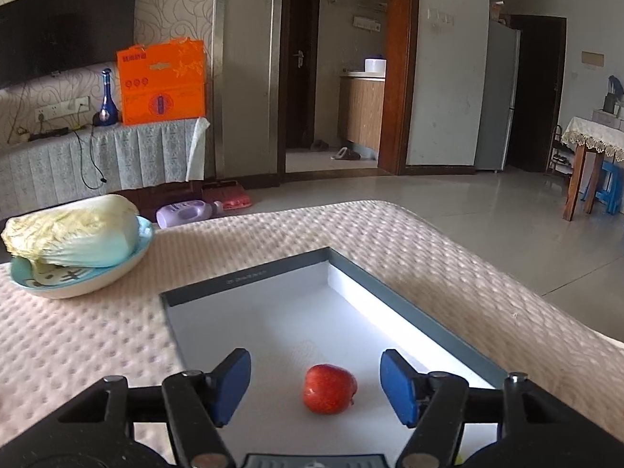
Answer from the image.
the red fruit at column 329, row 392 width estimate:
1.3 inches
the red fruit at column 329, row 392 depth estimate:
8.4 inches
